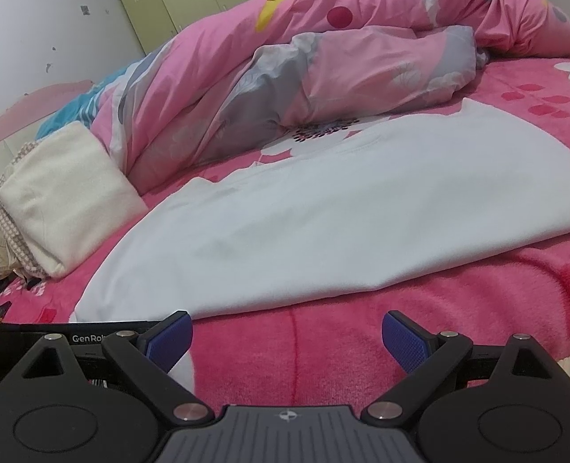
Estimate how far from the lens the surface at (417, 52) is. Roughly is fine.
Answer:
About 46cm
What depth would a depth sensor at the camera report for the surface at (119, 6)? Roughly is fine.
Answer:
About 185cm
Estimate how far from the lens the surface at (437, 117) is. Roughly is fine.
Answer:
About 35cm
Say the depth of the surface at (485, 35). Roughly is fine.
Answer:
About 54cm
